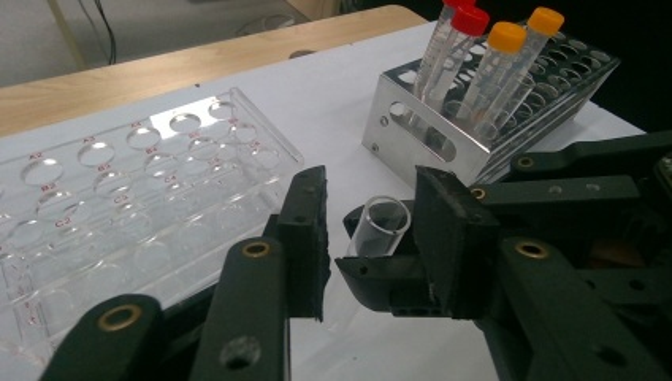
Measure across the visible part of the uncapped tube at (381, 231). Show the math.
True size ≈ 1.6 cm
Edge pixels: (358, 222), (400, 238)
Size in pixels = √((400 − 358)² + (238 − 222)²) = 45 px
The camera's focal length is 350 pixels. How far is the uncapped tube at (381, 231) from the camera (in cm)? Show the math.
Depth = focal length × true size ÷ size in pixels = 350 × 1.6 ÷ 45 = 12.4 cm
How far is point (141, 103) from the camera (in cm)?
31.1
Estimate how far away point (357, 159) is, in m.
0.305
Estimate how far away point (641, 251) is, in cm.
10.9
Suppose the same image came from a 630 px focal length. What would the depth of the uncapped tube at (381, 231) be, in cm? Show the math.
Depth = focal length × true size ÷ size in pixels = 630 × 1.6 ÷ 45 = 22.4 cm
